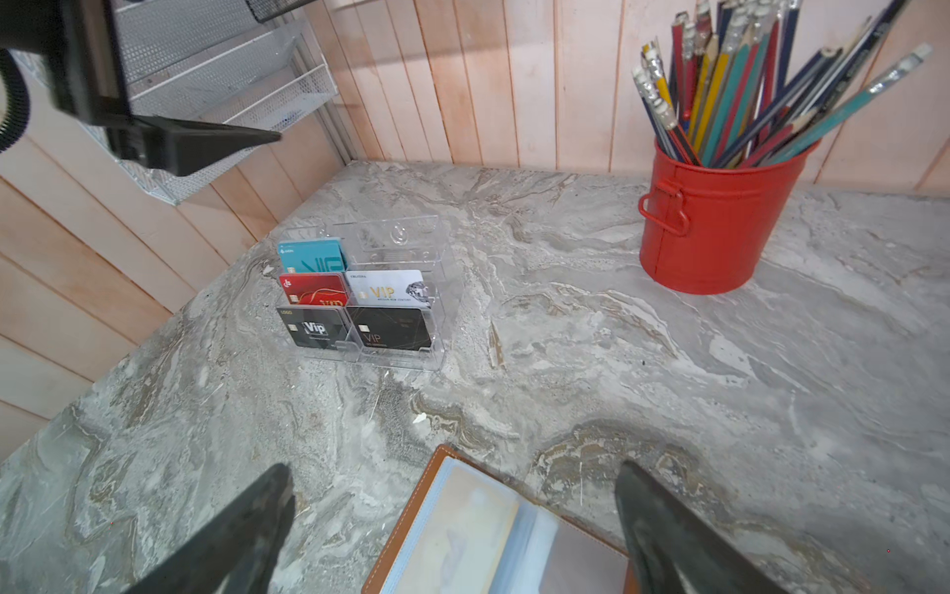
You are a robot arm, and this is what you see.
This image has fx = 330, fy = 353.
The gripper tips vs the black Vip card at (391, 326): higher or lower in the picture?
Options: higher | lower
lower
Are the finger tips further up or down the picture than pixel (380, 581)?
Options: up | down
up
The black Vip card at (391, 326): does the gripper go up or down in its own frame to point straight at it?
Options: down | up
down
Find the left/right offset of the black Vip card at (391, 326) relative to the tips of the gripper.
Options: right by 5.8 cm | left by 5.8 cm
left by 5.8 cm
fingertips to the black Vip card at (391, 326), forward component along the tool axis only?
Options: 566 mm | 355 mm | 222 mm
222 mm
